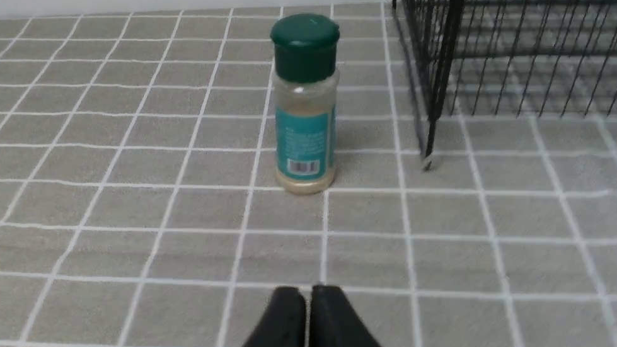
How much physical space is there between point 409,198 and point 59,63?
14.58 inches

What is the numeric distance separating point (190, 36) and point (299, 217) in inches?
11.69

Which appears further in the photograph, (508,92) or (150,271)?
(508,92)

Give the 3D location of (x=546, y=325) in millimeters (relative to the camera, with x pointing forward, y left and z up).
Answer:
(316, -131, -84)

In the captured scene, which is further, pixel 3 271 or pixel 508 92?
pixel 508 92

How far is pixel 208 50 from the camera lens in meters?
0.57

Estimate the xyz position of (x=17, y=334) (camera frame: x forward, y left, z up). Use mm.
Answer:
(308, 159, -88)

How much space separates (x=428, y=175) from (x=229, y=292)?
0.562 feet

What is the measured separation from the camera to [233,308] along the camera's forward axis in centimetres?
32.2

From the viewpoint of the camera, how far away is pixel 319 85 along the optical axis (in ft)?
1.11

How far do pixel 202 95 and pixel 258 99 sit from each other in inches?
2.02

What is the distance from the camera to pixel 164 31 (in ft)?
1.98

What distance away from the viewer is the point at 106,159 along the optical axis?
1.430ft

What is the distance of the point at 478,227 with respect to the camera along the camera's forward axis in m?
0.37

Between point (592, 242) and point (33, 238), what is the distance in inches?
14.09

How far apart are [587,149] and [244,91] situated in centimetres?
28.4

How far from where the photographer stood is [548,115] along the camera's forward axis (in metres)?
0.47

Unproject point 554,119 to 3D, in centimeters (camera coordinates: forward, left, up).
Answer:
(46.4, -19.7, 4.3)

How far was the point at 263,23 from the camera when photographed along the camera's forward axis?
2.018 feet

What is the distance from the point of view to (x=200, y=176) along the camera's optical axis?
41.7cm

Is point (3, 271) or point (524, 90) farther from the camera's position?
point (524, 90)
